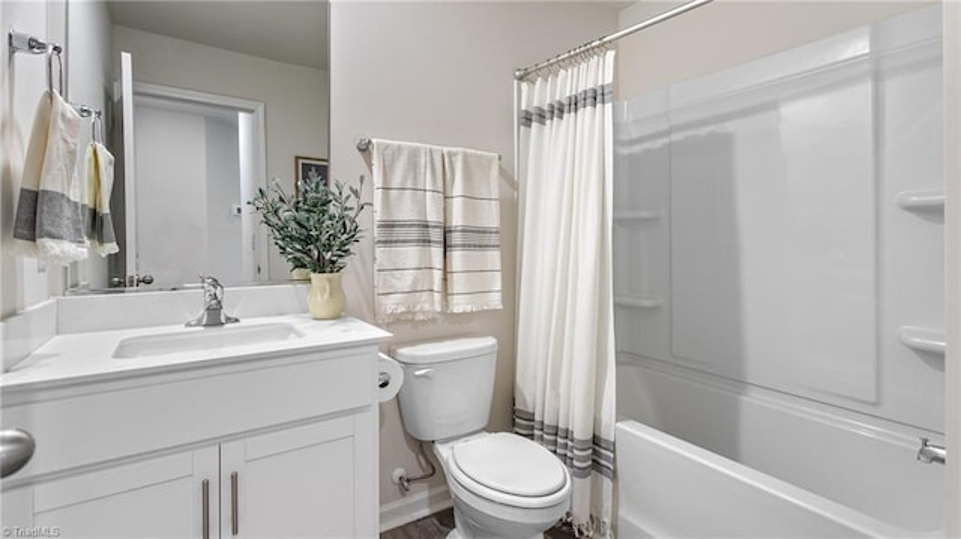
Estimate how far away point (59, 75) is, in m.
0.98
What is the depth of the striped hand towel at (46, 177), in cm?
94.5
